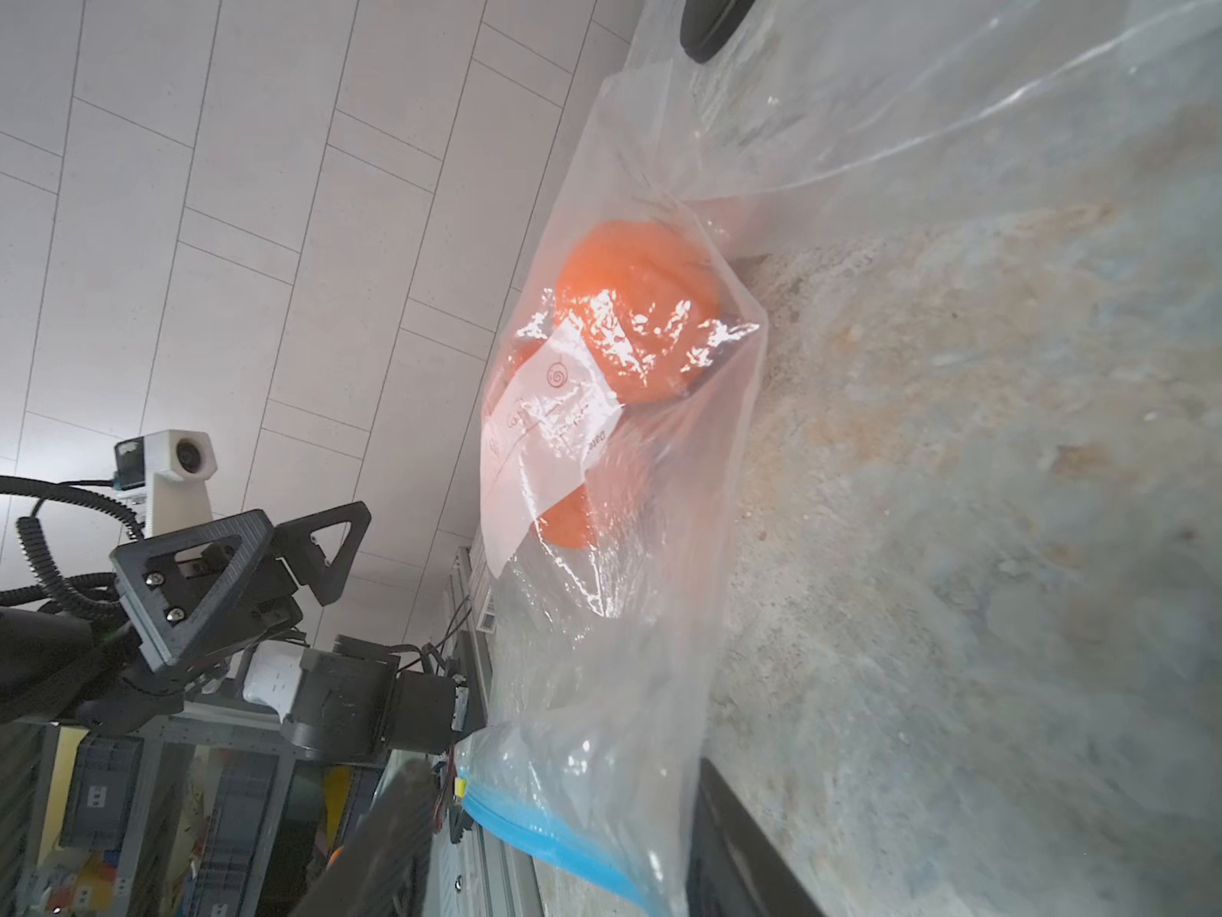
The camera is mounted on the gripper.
1. need width of the orange at (639, 288)
Tell me briefly.
About 2.4 inches.
2. what is distance of the white label at (547, 428) to the camera
Tell me briefly.
About 9.7 inches.
3. Distance, the white label at (547, 428) to the orange at (639, 288)? Tell me briefly.
I'd say 2.8 inches.
